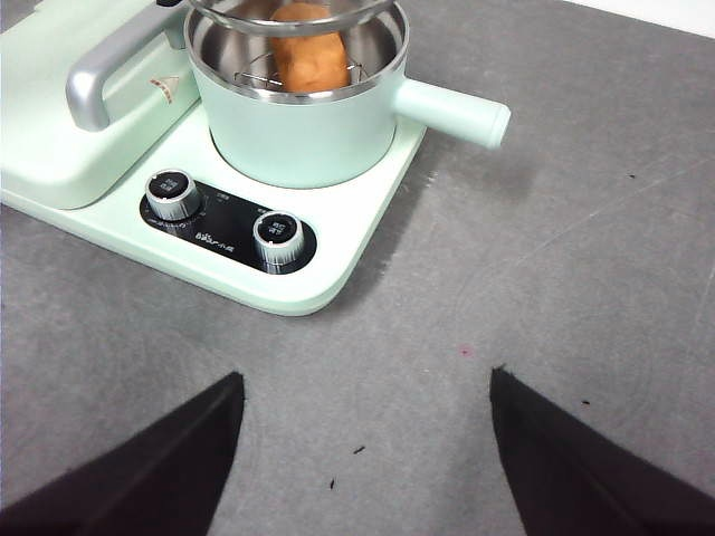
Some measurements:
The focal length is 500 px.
The gripper is lined up with the orange-brown potato at (308,58) once it moves 0.040 m to the left and 0.080 m up.
In the pointing direction, the distance still to close between the jaws and the orange-brown potato at (308,58) is 0.274 m.
Horizontally, the steamer at (296,123) is offset from the gripper to the left.
Looking through the camera, the steamer at (296,123) is about 0.331 m away.
